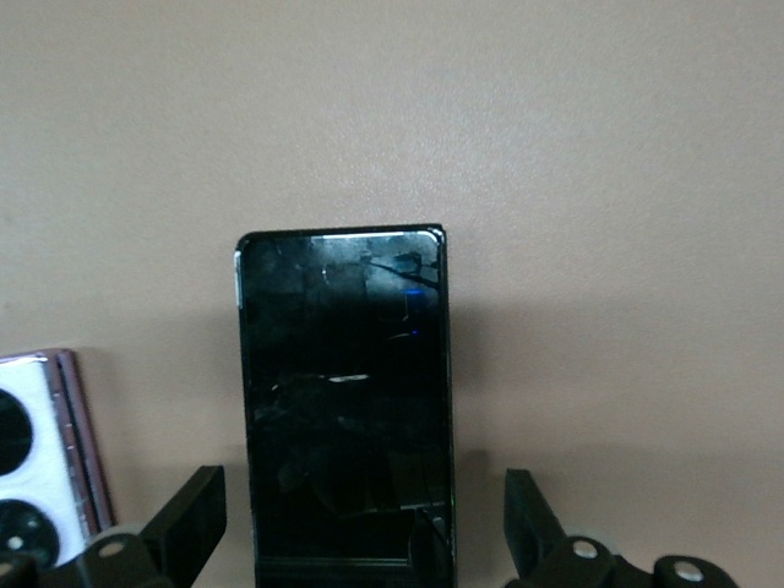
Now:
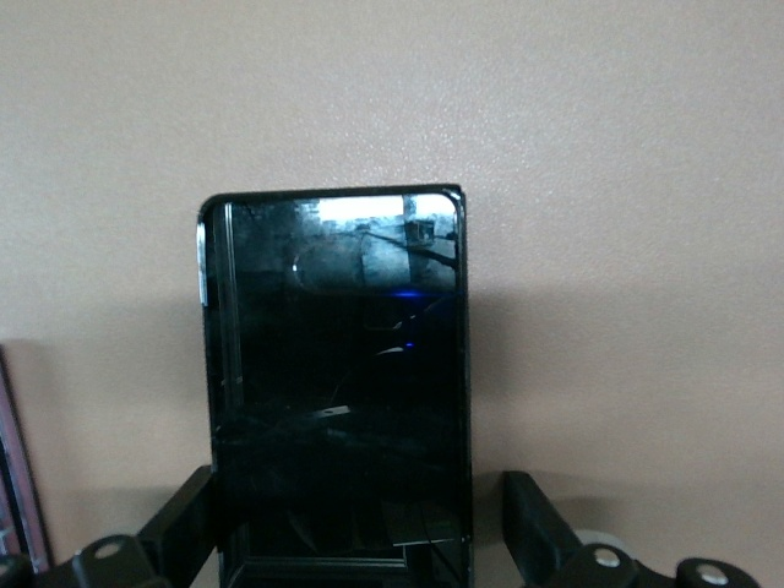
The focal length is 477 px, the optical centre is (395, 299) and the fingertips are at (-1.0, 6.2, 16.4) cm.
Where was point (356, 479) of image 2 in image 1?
[363, 455]
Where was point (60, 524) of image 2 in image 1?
[121, 495]
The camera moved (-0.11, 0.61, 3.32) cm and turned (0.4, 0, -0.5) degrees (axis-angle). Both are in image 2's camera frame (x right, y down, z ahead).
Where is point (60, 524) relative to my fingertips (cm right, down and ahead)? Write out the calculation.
Match in image 1: (121, 495)
Lens distortion: small
With the camera's turn undone = (121, 495) rotated by (-0.4, 0, 0.5) degrees = (118, 496)
Parallax in x = 118 - 60 = 58 px
Pixels from centre = 118 - 395 = -277 px
Depth = (focal length * move right - pixels from centre * move ahead) / parallax = (477 * (-0.11) - (-277) * 3.32) / 58 = (-52.47 - (-919.64)) / 58 = 867.17 / 58 = 15.0 cm
Right of the camera: about -10.7 cm
Down from the camera: about 7.2 cm
Offset = (right, down, depth) - fingertips = (-10.7, 7.2, 15.0) - (-1.0, 6.2, 16.4) = (-9.7, 1.0, -1.4) cm
Between the fingers? no
